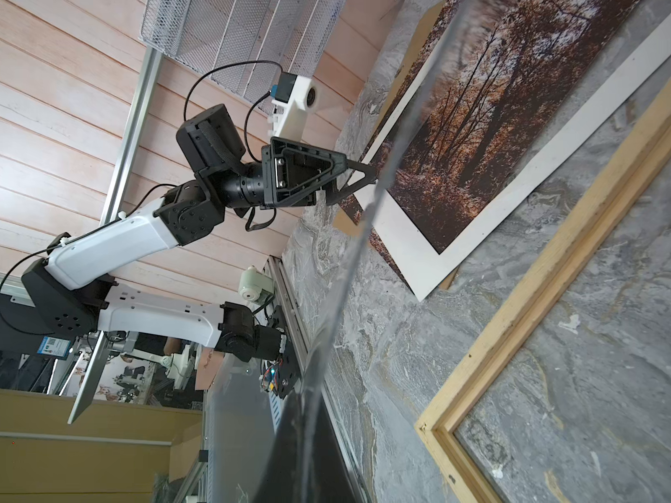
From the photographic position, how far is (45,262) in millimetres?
342

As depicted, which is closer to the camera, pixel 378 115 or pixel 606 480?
pixel 606 480

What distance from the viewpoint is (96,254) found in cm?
34.9

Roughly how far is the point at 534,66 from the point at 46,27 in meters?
0.816

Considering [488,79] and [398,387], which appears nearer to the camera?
[398,387]

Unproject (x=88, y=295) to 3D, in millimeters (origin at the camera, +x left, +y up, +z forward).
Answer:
(377, -63, 387)

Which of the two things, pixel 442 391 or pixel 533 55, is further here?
pixel 533 55

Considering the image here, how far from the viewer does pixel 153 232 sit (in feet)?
1.140

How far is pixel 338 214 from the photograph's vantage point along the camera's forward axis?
0.570 meters

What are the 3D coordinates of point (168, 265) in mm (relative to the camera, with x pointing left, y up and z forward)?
(478, -36, 751)

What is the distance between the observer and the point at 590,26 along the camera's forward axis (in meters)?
0.285

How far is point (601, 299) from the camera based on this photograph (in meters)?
0.225

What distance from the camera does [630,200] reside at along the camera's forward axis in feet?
0.734

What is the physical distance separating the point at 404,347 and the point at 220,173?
310 millimetres

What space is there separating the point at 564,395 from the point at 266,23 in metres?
0.648

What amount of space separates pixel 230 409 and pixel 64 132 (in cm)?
74.2

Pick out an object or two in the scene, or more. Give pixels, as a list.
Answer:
- clear sheet [354,261]

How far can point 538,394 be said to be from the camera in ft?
0.774
